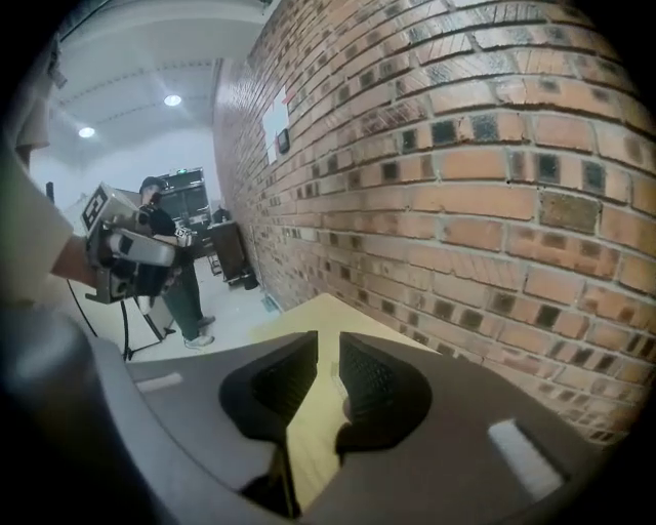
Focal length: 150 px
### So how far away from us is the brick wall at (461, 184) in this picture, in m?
~0.204 metres.

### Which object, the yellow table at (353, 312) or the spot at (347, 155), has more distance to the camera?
The yellow table at (353, 312).

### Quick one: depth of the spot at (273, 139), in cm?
~64.7 centimetres.

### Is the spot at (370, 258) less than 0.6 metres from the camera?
Yep.

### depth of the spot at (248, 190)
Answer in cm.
~127.0 centimetres.

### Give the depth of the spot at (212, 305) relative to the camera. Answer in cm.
~203.0 centimetres.

